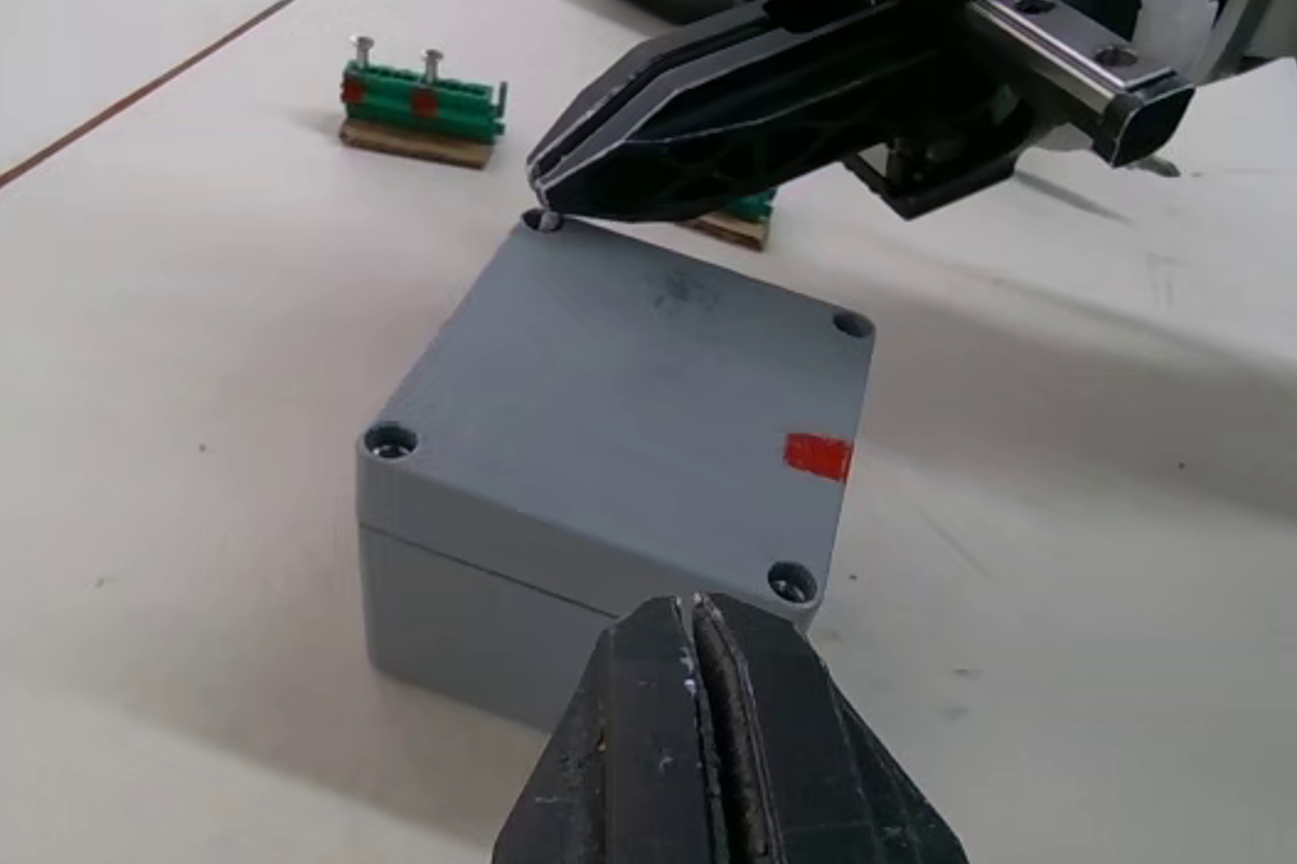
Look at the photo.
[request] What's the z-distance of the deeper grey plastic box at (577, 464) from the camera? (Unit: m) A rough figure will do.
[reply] 0.15 metres
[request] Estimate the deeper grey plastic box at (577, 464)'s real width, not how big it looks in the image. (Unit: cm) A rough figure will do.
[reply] 7 centimetres
